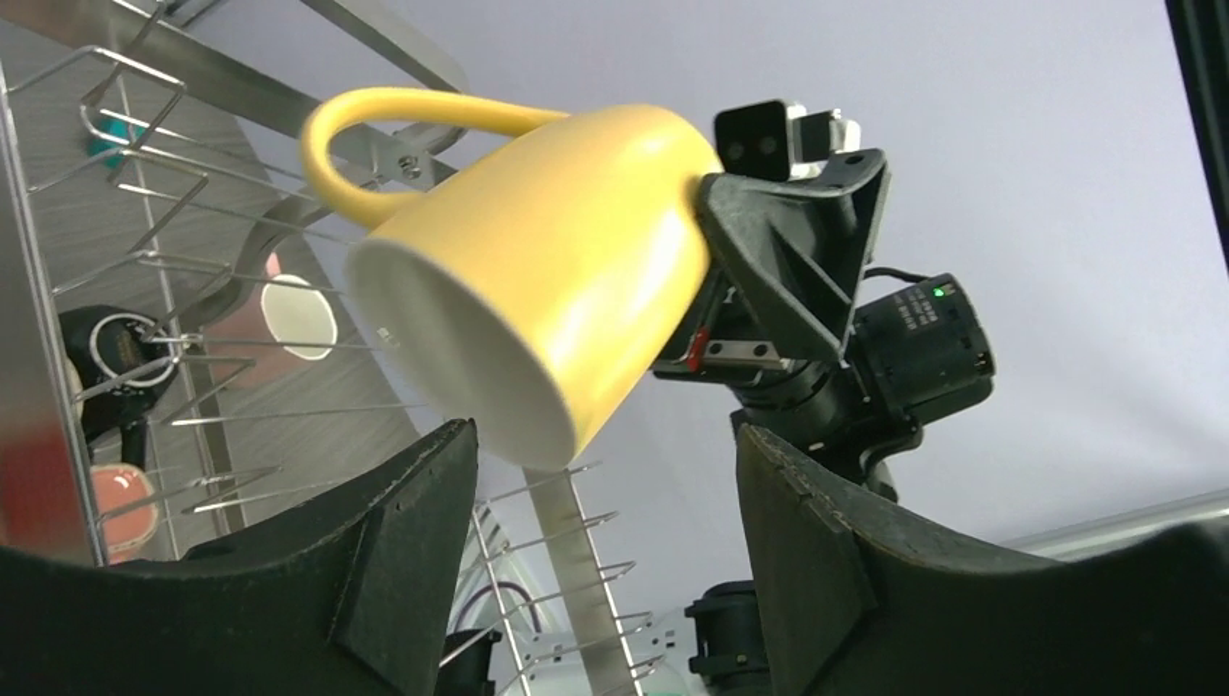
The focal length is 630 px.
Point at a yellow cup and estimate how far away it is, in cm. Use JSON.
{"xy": [526, 271], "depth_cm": 14.4}
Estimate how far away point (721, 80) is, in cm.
66.8
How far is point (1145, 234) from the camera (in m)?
0.65
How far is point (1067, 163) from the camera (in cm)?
63.9
